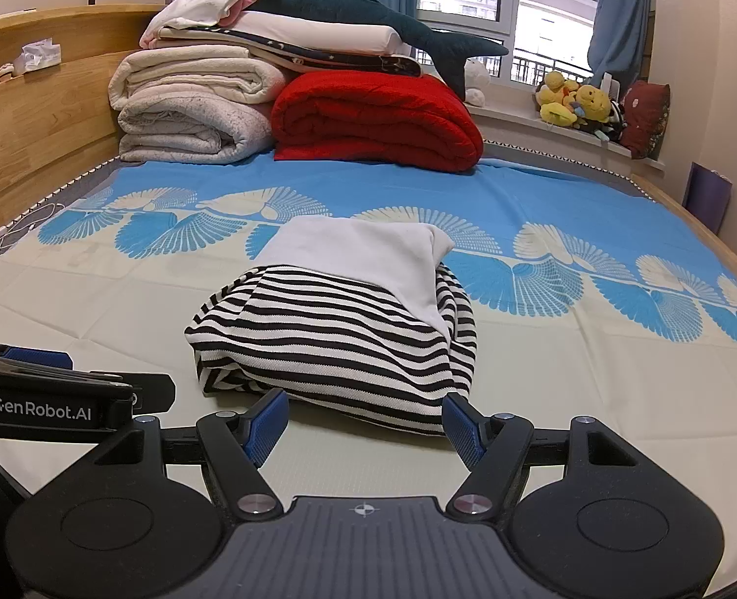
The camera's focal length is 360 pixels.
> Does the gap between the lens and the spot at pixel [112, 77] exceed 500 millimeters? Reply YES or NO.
YES
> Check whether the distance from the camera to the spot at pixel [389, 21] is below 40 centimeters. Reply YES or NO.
NO
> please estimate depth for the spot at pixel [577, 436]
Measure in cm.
7.1 centimeters
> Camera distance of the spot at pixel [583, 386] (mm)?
352 millimeters
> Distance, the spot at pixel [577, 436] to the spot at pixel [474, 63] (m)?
1.578 meters
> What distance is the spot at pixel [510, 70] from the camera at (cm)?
181.6 centimeters
